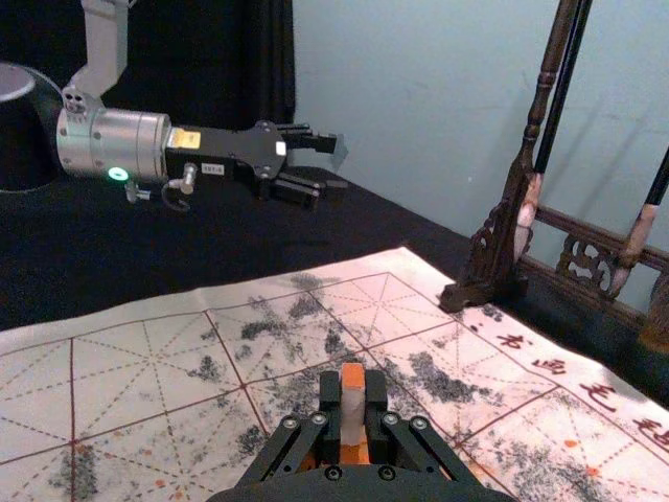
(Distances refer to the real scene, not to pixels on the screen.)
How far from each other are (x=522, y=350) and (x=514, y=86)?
30.4 centimetres

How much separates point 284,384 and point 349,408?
0.470 ft

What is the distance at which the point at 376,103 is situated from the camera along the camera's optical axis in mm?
686

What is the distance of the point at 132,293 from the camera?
37.2cm

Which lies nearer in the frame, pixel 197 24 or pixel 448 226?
pixel 448 226

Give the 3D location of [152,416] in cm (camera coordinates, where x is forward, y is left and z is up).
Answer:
(24.8, 10.9, -10.1)

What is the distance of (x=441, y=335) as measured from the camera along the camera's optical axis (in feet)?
1.131

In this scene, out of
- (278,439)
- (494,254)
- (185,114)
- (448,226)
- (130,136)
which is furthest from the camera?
(185,114)

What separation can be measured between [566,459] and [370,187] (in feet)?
1.818

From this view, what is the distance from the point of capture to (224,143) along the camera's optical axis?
0.343 m

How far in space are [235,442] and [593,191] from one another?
1.300 ft

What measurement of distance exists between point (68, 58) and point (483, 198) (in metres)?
0.808

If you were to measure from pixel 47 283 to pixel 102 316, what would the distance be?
0.286ft

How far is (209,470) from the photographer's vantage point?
0.219 meters

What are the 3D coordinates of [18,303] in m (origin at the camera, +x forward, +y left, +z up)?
(0.345, 0.266, -0.045)

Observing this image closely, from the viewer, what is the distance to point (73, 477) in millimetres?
211

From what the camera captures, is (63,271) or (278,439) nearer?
(278,439)

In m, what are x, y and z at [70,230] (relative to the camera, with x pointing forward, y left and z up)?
(0.488, 0.313, 0.025)

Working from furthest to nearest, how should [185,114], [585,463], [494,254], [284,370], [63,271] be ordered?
[185,114] → [63,271] → [494,254] → [284,370] → [585,463]

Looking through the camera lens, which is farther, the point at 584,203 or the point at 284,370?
the point at 584,203

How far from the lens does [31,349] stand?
0.965 feet

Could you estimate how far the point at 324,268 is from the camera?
443 millimetres

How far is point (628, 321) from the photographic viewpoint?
0.277 m
